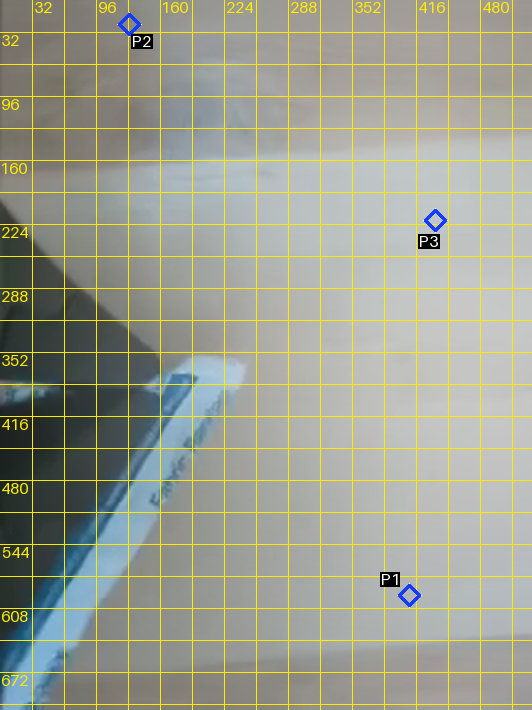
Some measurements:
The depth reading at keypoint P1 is 104 millimetres.
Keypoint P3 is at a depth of 101 millimetres.
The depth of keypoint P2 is 98 millimetres.
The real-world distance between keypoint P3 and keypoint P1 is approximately 59 millimetres.
